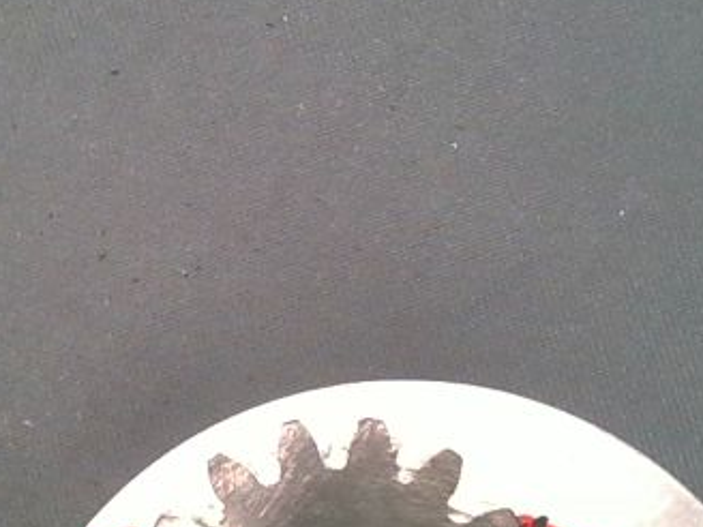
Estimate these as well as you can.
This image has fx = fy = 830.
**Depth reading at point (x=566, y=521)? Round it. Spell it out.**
thirteen centimetres

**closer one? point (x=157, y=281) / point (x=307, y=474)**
point (x=307, y=474)

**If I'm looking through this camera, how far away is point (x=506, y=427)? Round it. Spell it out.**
fourteen centimetres

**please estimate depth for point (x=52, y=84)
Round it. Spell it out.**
fourteen centimetres

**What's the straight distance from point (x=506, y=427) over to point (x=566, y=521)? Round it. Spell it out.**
two centimetres

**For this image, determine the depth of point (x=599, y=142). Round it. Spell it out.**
fifteen centimetres

